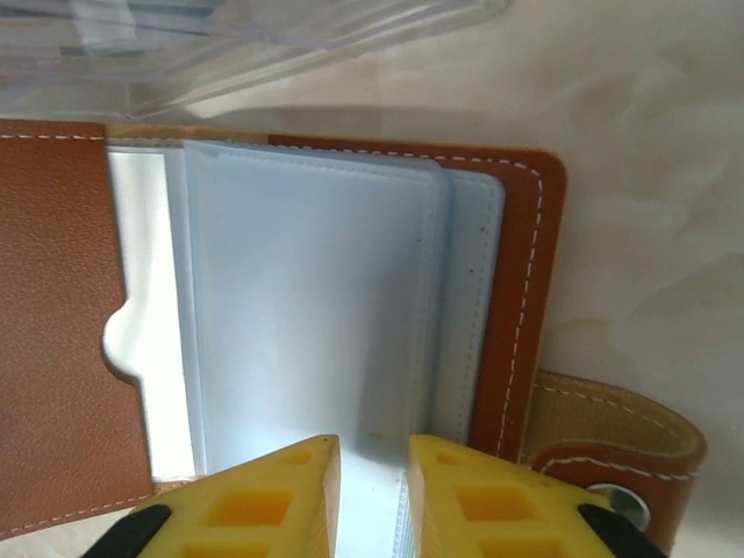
Input: For the part of the card holder located at <529, 280> to be deleted by the crop, which half of the frame should be trimmed off, right or left? Format: JSON
Output: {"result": "right"}
Input: Would the centre of the photo get closer to the card holder located at <529, 280> if the card holder located at <529, 280> were nudged slightly leftward? Format: JSON
Output: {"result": "yes"}
